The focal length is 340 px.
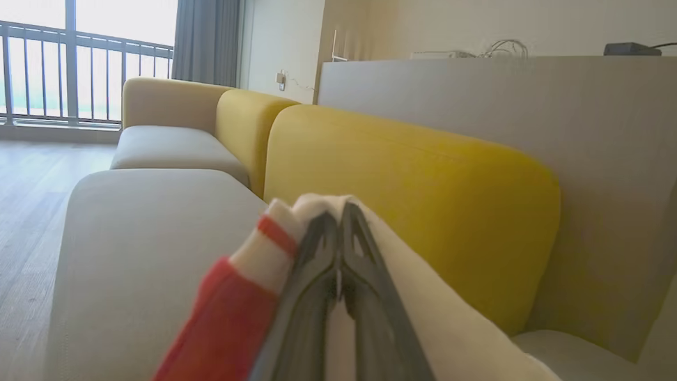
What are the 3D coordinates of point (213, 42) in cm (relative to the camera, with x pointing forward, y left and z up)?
(275.7, 106.2, 125.1)

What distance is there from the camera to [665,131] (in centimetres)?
55.3

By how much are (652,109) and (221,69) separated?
289.8 centimetres

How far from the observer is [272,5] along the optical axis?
83.13 inches

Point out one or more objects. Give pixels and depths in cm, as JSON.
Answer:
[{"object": "yellow backrest", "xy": [412, 183], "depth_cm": 69.7}]

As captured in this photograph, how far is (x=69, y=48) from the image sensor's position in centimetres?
242.7

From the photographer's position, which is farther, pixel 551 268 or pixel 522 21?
pixel 522 21

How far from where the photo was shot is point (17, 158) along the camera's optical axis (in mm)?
2013

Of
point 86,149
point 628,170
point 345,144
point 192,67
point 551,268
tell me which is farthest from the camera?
point 192,67

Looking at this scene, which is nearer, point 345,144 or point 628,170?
point 628,170

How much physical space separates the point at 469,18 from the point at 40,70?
9.799 feet

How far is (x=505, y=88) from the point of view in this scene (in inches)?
31.42

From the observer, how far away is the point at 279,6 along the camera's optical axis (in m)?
2.008

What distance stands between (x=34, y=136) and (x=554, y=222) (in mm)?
3228

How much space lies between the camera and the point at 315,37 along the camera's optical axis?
1.630 metres

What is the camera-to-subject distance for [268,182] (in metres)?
1.366

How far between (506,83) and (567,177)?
261 millimetres

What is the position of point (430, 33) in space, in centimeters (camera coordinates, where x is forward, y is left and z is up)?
(132.9, -37.0, 63.6)
